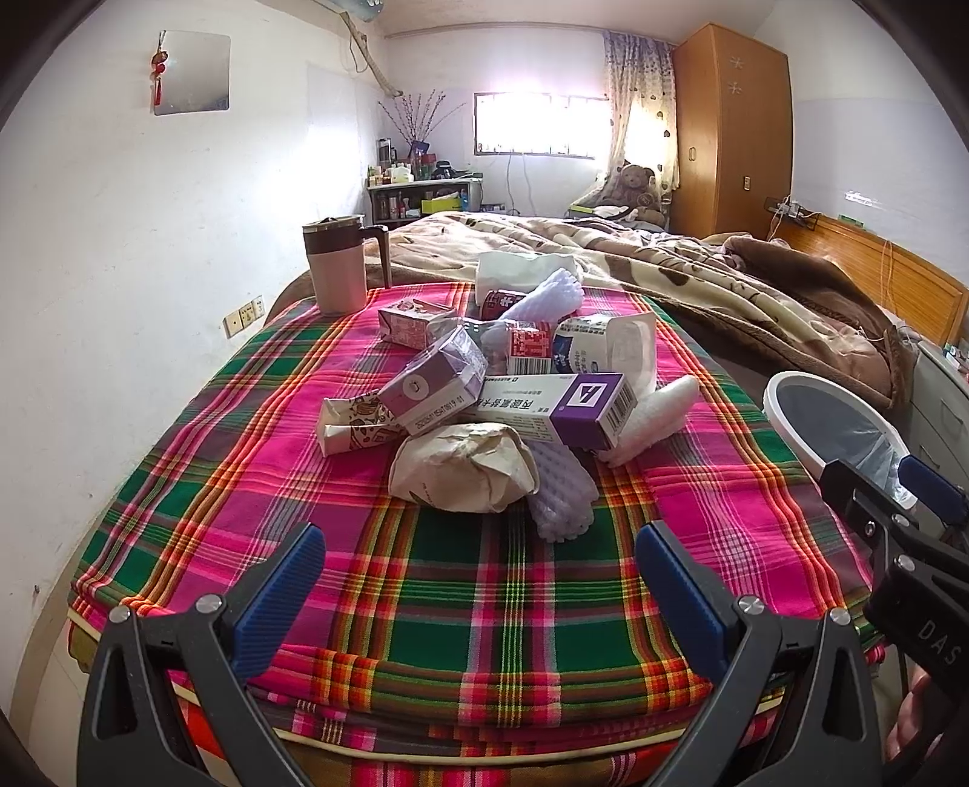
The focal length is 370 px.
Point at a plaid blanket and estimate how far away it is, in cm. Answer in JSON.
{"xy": [442, 635], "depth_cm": 15.1}
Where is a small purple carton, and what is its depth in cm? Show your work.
Location: (439, 384)
Edges: (417, 355), (456, 413)
Apparent size = √((456 - 417)² + (413 - 355)²) = 70 px
True size ≈ 4.0 cm
Distance = focal length · true size / apparent size = 370 · 4.0 / 70 = 21.1 cm
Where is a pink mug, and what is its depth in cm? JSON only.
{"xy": [334, 241], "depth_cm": 41.9}
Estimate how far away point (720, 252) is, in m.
1.184
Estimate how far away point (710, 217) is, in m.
1.616
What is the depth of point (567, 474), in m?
0.191
